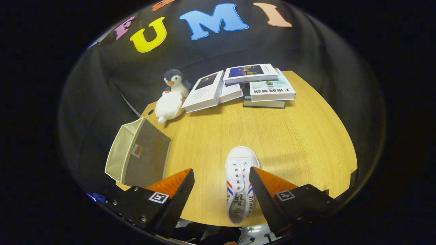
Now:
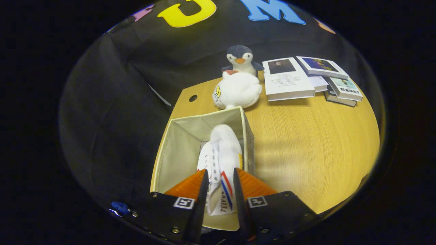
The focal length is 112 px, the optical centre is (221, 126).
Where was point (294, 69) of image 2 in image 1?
[212, 82]
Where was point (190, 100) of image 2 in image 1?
[148, 113]
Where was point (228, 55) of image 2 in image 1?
[164, 79]
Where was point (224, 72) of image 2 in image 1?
[164, 92]
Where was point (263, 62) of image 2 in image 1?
[199, 79]
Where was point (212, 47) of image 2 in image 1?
[165, 69]
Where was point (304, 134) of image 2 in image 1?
[205, 138]
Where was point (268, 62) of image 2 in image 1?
[201, 79]
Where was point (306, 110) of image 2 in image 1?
[216, 118]
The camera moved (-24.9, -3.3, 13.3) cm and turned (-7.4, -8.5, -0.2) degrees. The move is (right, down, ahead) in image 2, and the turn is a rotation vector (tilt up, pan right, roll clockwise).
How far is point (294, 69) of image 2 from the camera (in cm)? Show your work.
Match in image 1: (212, 82)
Lens distortion: too large to triangulate
Estimated depth ≈ 30.7 cm
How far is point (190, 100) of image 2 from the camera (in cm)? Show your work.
Match in image 1: (148, 113)
Lens distortion: too large to triangulate
Estimated depth ≈ 61.9 cm
